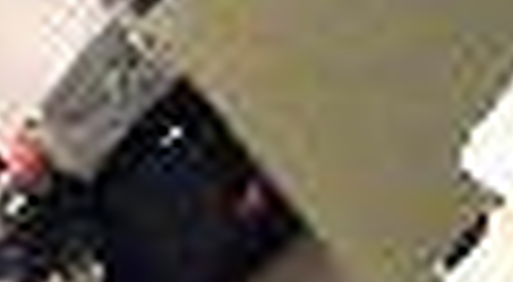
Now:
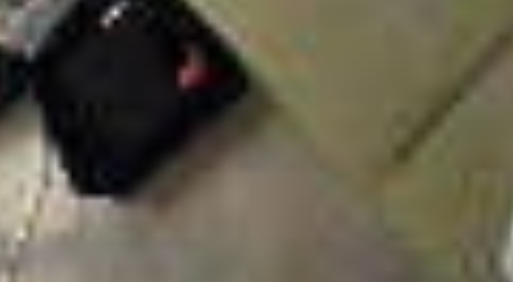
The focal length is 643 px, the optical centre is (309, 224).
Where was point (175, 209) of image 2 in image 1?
out of view
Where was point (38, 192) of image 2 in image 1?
out of view
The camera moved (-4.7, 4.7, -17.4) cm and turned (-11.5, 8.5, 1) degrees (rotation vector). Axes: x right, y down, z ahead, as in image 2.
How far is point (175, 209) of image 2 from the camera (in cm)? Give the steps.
Match in image 1: out of view, so can't triangulate
Estimated depth ≈ 137.8 cm
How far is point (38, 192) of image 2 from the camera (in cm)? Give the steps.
Match in image 1: out of view, so can't triangulate
Estimated depth ≈ 158.0 cm
